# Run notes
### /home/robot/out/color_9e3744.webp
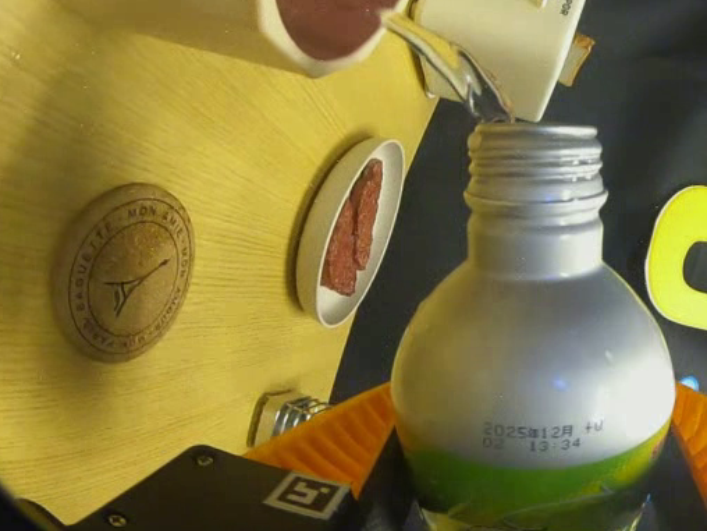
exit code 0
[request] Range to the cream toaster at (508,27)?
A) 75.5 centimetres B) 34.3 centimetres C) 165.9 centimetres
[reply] B
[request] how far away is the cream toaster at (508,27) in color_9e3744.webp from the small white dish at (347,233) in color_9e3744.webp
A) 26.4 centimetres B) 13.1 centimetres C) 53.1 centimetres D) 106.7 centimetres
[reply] A
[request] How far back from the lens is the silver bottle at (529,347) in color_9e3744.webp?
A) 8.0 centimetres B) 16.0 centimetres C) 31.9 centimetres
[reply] A
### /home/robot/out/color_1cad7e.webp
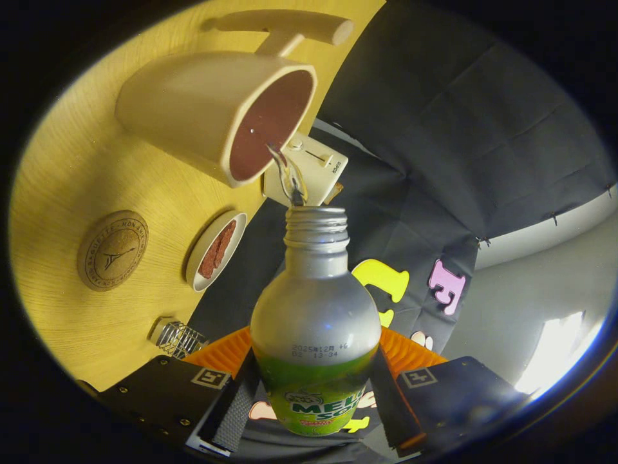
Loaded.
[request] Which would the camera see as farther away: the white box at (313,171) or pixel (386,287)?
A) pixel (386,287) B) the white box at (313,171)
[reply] A
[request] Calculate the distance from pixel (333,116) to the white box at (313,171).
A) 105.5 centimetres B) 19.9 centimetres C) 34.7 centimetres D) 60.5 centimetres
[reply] D
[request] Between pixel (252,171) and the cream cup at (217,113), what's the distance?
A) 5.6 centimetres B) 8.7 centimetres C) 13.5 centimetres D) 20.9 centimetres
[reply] A
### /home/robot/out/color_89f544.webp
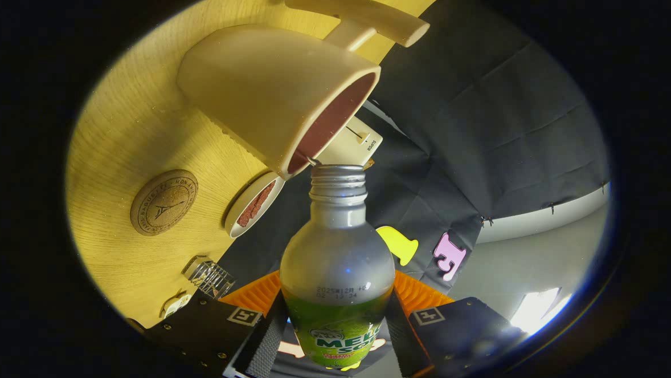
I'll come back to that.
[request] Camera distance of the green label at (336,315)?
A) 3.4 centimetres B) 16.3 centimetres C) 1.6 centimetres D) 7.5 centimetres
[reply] D
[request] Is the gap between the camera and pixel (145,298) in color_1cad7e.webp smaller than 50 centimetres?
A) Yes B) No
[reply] A
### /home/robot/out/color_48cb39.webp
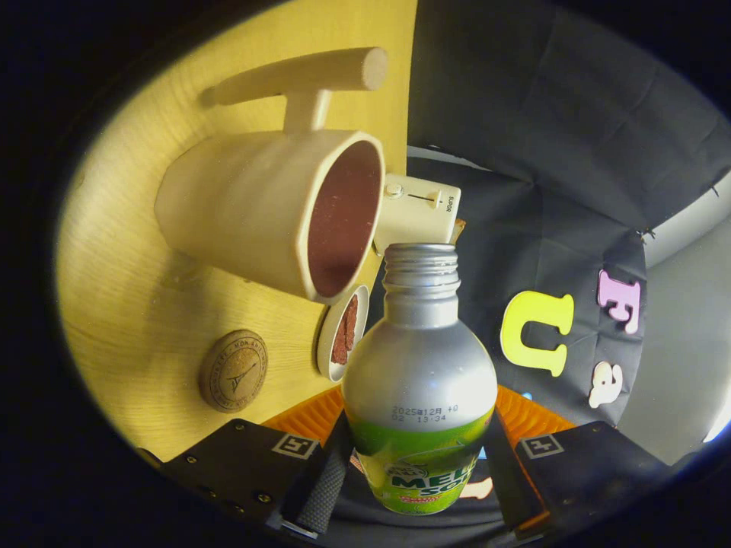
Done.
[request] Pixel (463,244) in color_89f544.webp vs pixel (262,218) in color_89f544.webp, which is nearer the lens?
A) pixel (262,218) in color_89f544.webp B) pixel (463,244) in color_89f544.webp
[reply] A
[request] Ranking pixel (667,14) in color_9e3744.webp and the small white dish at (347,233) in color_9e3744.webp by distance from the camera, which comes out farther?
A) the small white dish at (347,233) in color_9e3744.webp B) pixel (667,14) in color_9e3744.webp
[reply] B
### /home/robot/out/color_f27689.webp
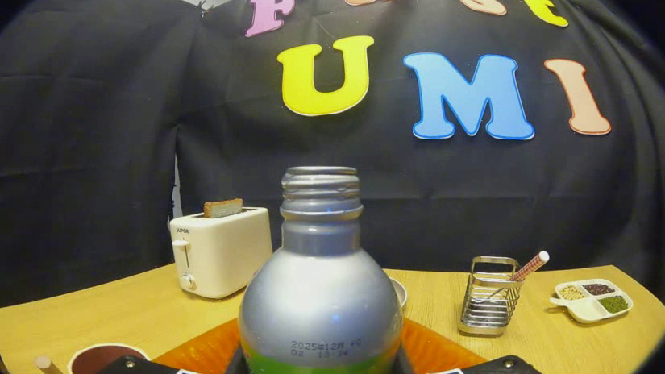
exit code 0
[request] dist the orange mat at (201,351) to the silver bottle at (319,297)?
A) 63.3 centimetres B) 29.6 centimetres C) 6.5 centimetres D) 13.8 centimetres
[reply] C
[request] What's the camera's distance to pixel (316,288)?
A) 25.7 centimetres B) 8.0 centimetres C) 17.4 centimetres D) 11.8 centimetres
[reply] B
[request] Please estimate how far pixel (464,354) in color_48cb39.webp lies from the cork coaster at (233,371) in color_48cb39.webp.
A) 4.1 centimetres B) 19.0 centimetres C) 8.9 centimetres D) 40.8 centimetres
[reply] B
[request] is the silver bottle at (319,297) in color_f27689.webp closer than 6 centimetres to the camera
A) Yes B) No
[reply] B
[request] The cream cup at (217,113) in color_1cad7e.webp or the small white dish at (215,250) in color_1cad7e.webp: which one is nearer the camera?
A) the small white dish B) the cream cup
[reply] B
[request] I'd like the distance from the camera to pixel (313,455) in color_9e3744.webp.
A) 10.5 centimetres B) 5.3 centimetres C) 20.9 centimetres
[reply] A
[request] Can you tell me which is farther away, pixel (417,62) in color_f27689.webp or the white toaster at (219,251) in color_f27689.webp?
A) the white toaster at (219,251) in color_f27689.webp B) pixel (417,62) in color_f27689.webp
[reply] B
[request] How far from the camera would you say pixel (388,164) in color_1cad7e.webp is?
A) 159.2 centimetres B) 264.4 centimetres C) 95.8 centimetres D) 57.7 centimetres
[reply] C
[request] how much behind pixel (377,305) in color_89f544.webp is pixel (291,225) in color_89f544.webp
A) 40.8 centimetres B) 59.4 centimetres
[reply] B
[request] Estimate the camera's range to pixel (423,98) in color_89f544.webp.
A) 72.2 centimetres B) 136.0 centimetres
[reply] A
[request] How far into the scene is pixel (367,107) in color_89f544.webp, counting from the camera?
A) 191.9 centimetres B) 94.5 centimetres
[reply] B
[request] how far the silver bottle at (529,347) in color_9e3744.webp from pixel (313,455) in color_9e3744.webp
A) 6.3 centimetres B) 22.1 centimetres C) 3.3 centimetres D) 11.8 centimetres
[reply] A
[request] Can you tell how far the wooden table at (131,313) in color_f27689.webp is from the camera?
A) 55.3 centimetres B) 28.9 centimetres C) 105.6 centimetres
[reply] B
